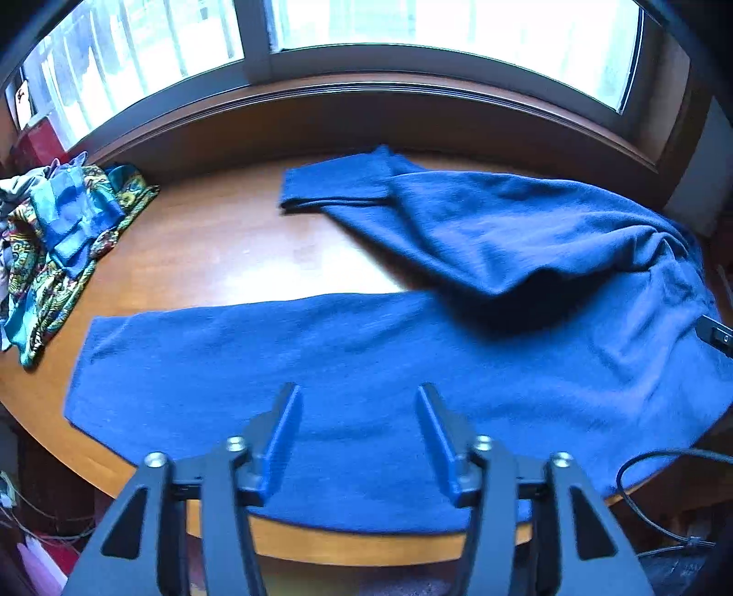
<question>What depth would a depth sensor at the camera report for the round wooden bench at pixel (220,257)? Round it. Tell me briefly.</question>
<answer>Around 0.26 m.</answer>
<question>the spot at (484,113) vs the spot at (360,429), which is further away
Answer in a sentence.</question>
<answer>It would be the spot at (484,113).</answer>
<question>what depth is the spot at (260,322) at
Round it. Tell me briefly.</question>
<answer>0.21 m from the camera.</answer>
